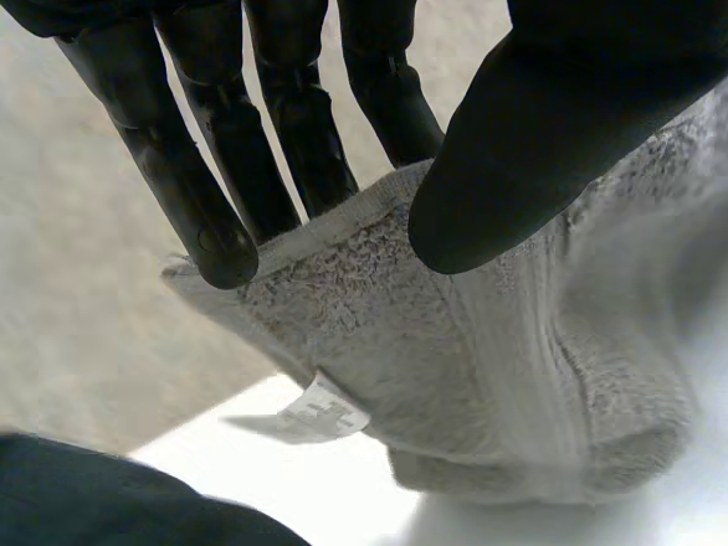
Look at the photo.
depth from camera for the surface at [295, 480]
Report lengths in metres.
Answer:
It's roughly 0.47m from the lens.
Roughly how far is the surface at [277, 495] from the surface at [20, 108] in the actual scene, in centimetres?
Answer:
Looks like 52cm.
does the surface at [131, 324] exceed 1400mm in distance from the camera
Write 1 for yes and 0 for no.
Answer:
0
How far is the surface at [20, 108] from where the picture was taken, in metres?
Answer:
0.55m, roughly.
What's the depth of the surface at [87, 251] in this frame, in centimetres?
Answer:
That's 59cm.
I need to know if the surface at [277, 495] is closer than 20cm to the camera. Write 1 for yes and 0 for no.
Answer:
0
